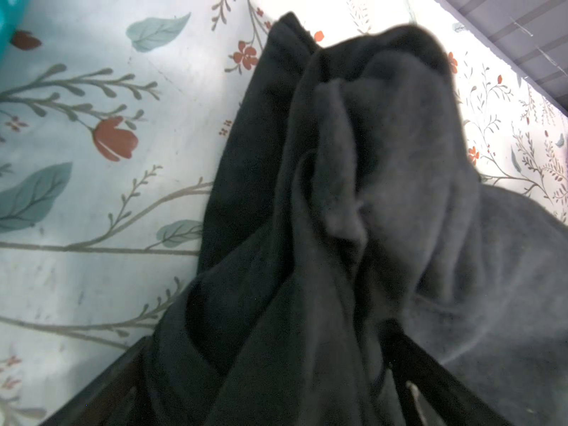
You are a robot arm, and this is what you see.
Query: Work out how far point (185,62) is from the camera's viewpoint. A rough figure will do. Spell it out.
Result: eleven centimetres
Query: Looking at this photo, what's the depth of point (18,333)? A rough figure will do. Spell it out.
Result: eight centimetres
Query: Quick one: point (30,84) or point (491,60), which is farther out from the camera?
Result: point (491,60)
